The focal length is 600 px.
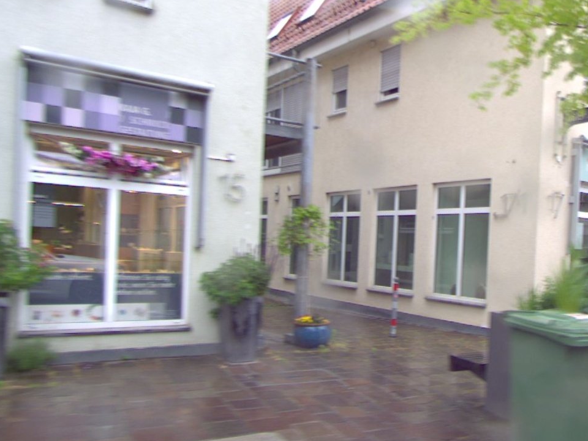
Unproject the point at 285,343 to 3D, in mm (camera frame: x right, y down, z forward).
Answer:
(-98, 1580, 8066)

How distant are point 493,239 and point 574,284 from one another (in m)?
5.15

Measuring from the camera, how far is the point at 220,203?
747 cm

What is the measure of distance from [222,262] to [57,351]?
1931 millimetres

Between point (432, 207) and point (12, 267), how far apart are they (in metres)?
7.04

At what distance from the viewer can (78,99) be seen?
263 inches

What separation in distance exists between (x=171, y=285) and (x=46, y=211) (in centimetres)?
151

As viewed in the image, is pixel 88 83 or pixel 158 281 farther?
pixel 158 281

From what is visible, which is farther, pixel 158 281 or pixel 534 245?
pixel 534 245

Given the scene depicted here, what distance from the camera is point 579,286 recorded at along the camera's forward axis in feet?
14.4

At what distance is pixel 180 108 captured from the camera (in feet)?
23.5

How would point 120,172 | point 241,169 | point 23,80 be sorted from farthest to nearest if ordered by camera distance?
point 241,169
point 120,172
point 23,80

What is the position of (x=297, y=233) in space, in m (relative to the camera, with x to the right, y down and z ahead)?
(0.06, 0.18, 8.43)

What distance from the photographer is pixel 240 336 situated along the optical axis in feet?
23.1

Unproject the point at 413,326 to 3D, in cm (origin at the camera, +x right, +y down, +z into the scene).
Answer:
(217, 183, 1065)

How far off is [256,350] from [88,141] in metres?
2.98

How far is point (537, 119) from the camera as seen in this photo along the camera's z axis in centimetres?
887

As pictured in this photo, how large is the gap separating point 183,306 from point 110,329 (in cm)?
83

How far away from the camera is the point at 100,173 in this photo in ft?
22.8

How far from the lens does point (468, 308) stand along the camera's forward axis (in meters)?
9.82

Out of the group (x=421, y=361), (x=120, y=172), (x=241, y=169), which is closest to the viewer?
(x=120, y=172)

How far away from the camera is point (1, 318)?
6.27 m
